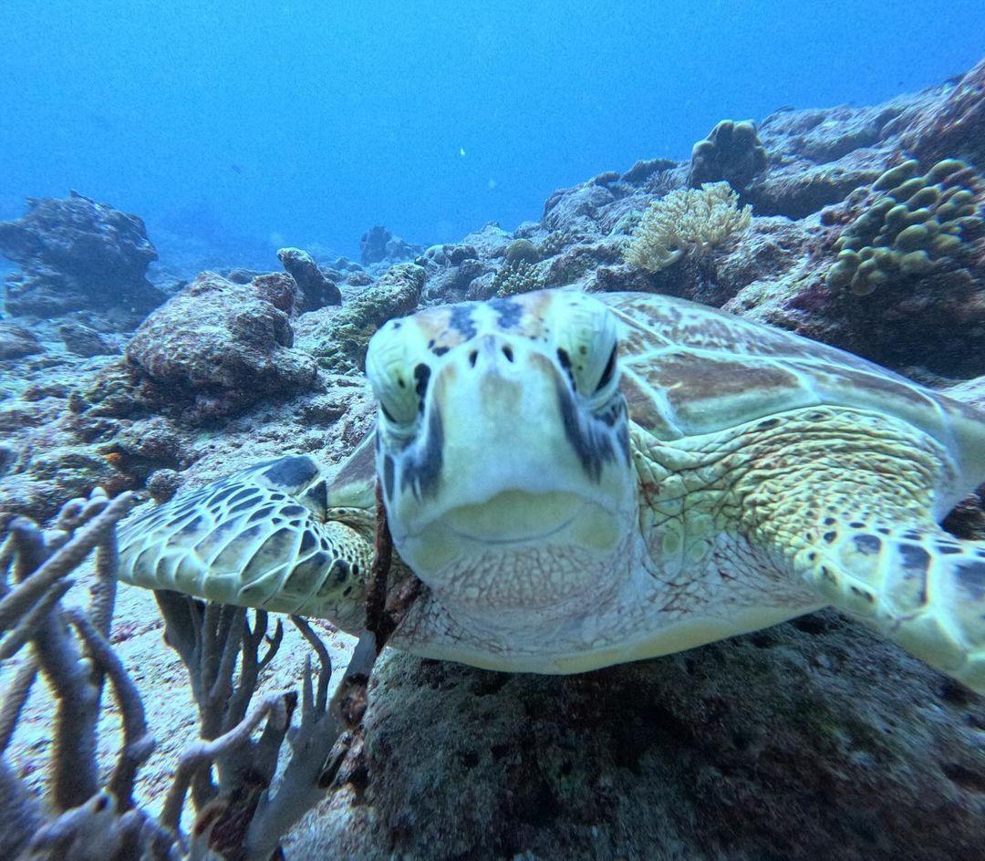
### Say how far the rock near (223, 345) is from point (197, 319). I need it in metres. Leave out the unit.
0.13

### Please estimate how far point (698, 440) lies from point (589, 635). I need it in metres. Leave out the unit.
0.18

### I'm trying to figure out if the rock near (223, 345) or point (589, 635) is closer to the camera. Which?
point (589, 635)

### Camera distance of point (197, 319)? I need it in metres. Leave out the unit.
1.30

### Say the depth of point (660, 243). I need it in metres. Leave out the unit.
1.55

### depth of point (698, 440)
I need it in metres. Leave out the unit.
0.45

